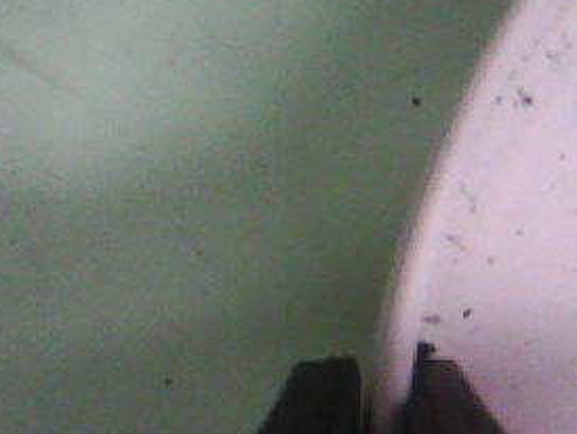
Point column 215, row 247 is more remote from the camera than point column 521, row 13 by 0.048 m.
Point column 89, row 144 is more remote from the camera than point column 418, row 350 by 0.043 m.
The camera is separated from point column 441, row 405 by 0.106 m.
